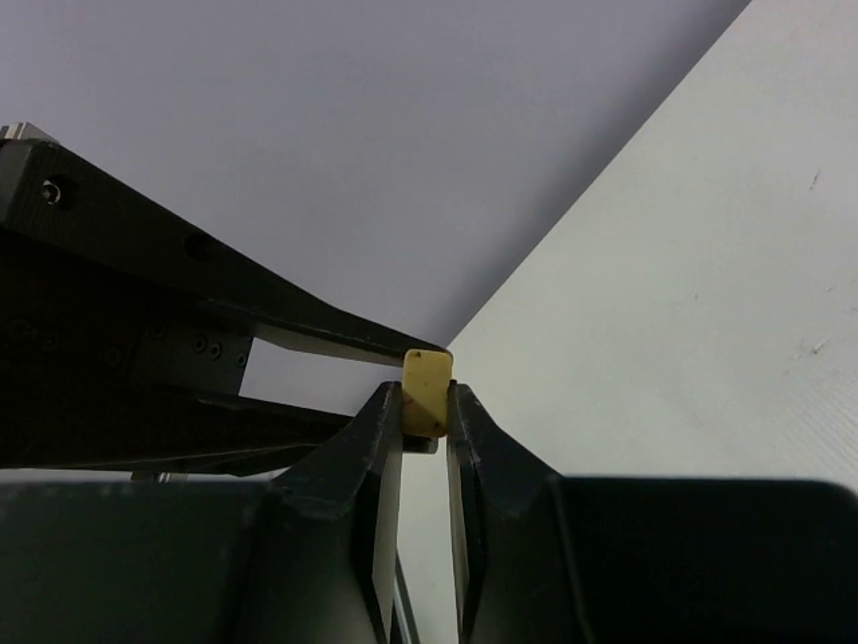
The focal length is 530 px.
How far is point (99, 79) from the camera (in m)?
0.420
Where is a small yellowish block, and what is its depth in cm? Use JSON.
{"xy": [426, 369], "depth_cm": 14.3}
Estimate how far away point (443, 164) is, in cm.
54.4
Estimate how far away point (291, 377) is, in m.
0.655
